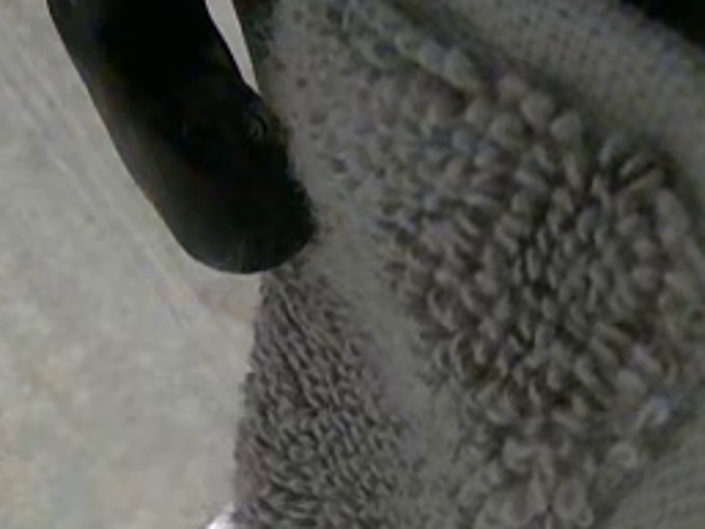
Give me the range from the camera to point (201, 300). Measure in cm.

roughly 71.7 cm

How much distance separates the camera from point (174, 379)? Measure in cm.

roughly 69.6 cm

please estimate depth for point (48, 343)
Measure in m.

roughly 0.653 m

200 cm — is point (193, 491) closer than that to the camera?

yes

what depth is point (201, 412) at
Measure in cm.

roughly 70.3 cm

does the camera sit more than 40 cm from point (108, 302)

yes

